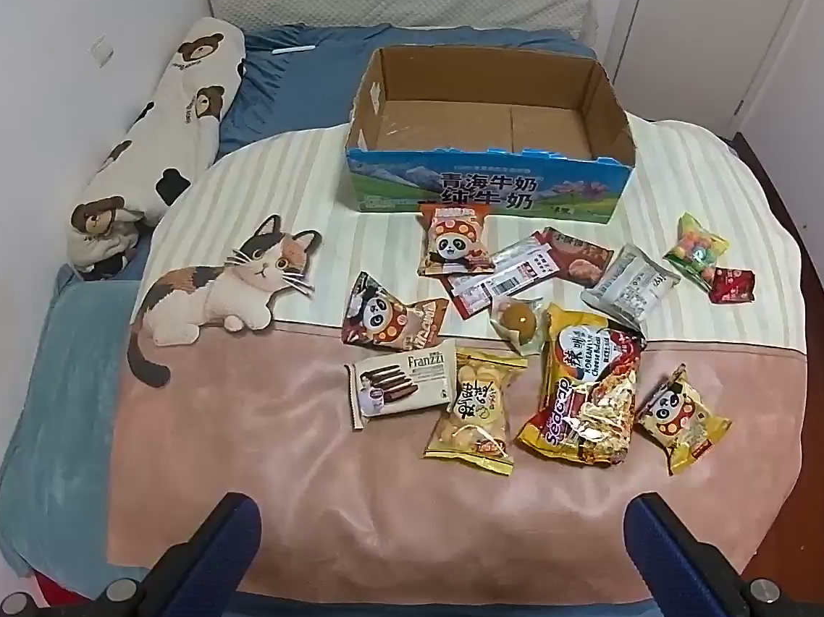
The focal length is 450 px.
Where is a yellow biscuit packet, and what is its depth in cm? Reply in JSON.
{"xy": [471, 430], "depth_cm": 46.3}
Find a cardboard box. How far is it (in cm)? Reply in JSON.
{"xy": [527, 133], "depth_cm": 61.0}
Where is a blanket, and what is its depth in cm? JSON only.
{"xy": [245, 408], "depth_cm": 46.1}
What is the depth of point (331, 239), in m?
0.54
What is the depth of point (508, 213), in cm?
53.6
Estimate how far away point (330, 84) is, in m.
1.18
